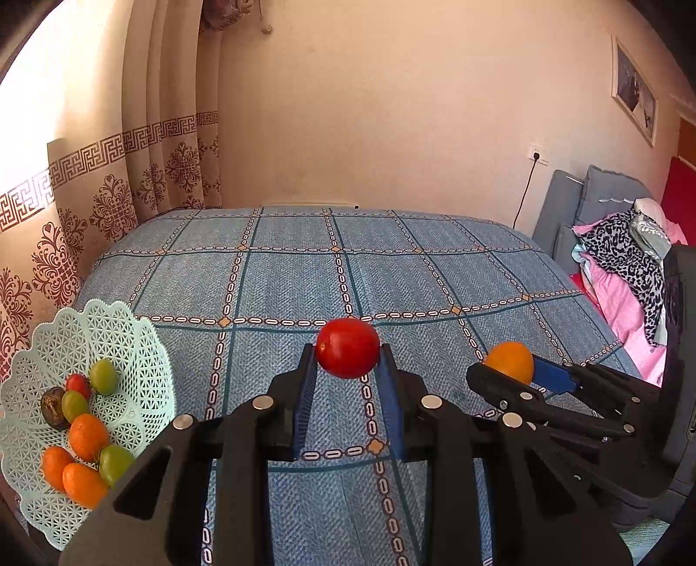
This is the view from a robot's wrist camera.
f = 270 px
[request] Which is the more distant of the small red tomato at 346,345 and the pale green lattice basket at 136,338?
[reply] The pale green lattice basket lies farther out.
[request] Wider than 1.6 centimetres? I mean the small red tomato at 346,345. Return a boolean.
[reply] true
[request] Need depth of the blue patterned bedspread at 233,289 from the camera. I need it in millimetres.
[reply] Approximately 274 millimetres.
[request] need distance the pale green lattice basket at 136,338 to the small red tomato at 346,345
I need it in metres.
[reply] Roughly 0.182 metres in a straight line.
